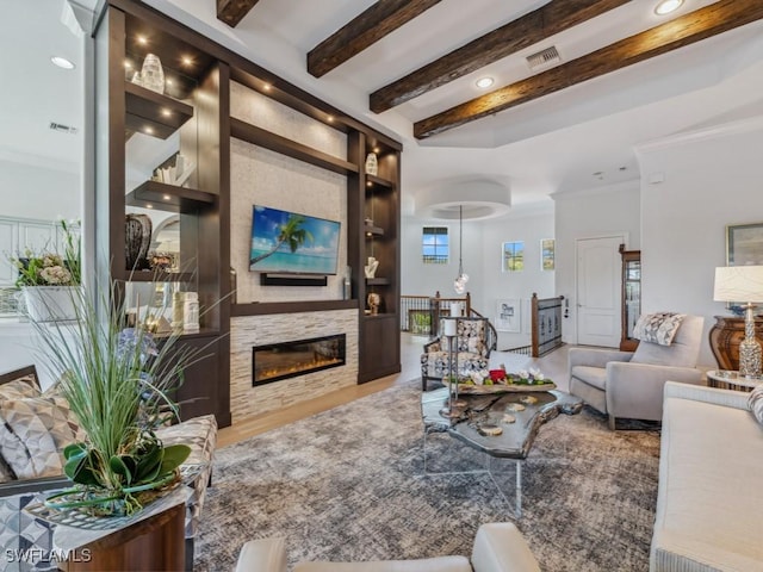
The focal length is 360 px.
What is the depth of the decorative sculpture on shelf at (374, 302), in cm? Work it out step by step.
Edge pixels: (374, 292), (374, 315)
True span ≈ 33.9 cm
Span in pixels = 315 - 292 = 23 px
Distance from the camera = focal length × true span / span in pixels = 360 × 33.9 / 23 = 530.6 cm
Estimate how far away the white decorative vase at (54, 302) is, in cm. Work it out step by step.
Edge pixels: (25, 303), (81, 303)
True span ≈ 38.2 cm
Span in pixels = 81 - 25 = 56 px
Distance from the camera = focal length × true span / span in pixels = 360 × 38.2 / 56 = 245.6 cm
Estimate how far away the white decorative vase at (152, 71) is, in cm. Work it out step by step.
Edge pixels: (152, 53), (152, 91)
True span ≈ 30.8 cm
Span in pixels = 91 - 53 = 38 px
Distance from the camera = focal length × true span / span in pixels = 360 × 30.8 / 38 = 291.8 cm
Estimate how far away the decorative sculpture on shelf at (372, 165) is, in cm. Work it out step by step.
Edge pixels: (371, 152), (371, 175)
True span ≈ 32.1 cm
Span in pixels = 175 - 152 = 23 px
Distance from the camera = focal length × true span / span in pixels = 360 × 32.1 / 23 = 502.4 cm
